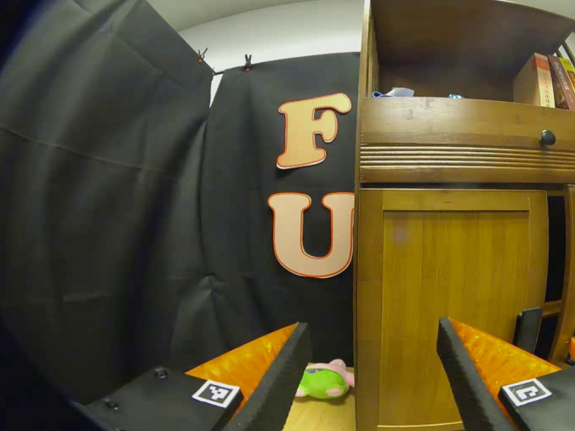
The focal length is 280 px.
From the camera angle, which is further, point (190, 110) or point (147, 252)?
point (190, 110)

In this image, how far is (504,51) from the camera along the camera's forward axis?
488 mm

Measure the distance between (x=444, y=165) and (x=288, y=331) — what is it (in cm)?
30.5

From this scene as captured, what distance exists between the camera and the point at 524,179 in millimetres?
261

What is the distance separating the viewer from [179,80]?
0.897 meters

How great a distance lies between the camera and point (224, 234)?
0.987m

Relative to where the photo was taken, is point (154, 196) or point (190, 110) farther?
point (190, 110)

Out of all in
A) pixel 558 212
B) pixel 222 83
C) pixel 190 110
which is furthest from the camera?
pixel 222 83

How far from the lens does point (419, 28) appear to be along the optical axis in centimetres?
54.2

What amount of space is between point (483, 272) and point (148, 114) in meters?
0.989

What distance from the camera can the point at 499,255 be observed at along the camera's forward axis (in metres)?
0.275

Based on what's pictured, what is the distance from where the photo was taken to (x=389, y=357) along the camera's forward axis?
12.64 inches

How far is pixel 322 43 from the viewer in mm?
1073

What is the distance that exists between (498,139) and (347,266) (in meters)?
0.673

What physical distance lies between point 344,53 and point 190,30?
1.420 meters

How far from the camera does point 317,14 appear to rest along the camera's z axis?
115.9 centimetres

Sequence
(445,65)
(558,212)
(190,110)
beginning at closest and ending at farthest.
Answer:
(558,212) → (445,65) → (190,110)

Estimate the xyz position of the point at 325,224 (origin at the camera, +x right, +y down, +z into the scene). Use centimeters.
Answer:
(12.5, 3.2, 89.9)

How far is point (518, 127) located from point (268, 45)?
4.426ft

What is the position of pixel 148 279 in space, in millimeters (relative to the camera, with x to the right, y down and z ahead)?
(-441, 217, 741)

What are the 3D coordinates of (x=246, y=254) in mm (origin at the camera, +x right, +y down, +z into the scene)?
(-161, 165, 1017)

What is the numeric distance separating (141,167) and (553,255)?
39.11 inches

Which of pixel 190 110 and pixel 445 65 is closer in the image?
pixel 445 65
